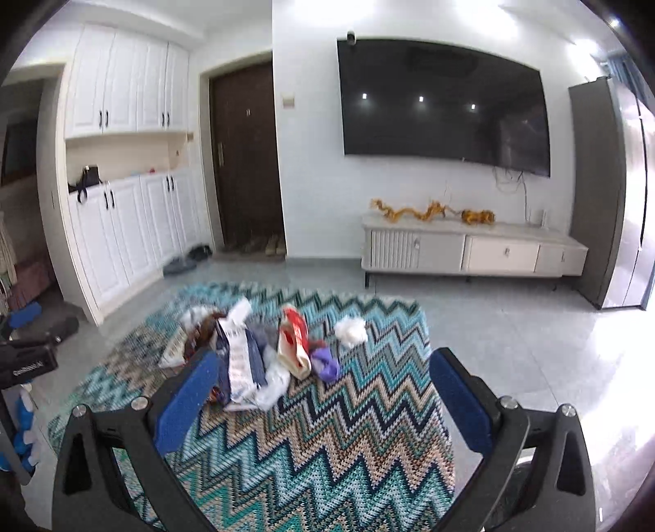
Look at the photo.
<question>Is the spot at pixel [428, 264] more distant from the camera than 1.9 metres? Yes or no?</question>
<answer>no</answer>
<question>The spot at pixel [401, 357] nearer to the lens than the spot at pixel [143, 295]? Yes or no?</question>
<answer>yes</answer>
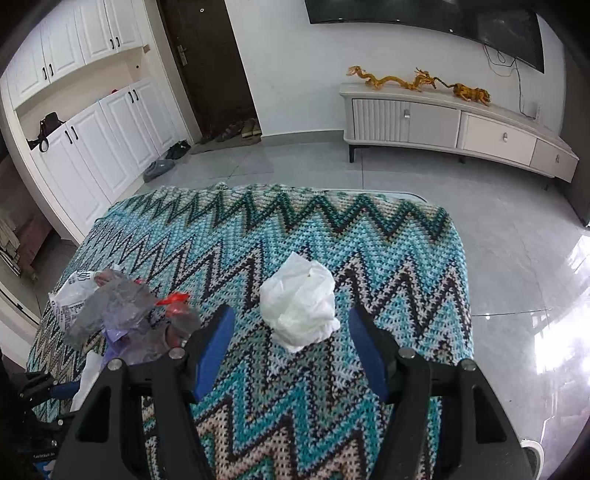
<question>Is the spot at pixel [220, 65] more distant from the camera than 1.2 metres? Yes or no?</question>
<answer>yes</answer>
<question>The spot at pixel [117, 240] nearer to the lens than the spot at pixel [388, 177]? Yes or no?</question>
<answer>yes</answer>
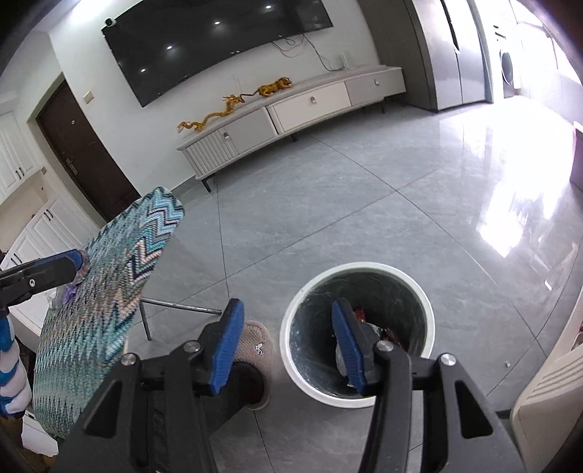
<question>Is the spot at pixel [325, 334] more distant from the camera than 0.2 metres? Yes or no?</question>
<answer>yes</answer>
<question>The spot at pixel [402, 111] nearer to the lens than the spot at pixel [447, 167]? Yes or no?</question>
<answer>no</answer>
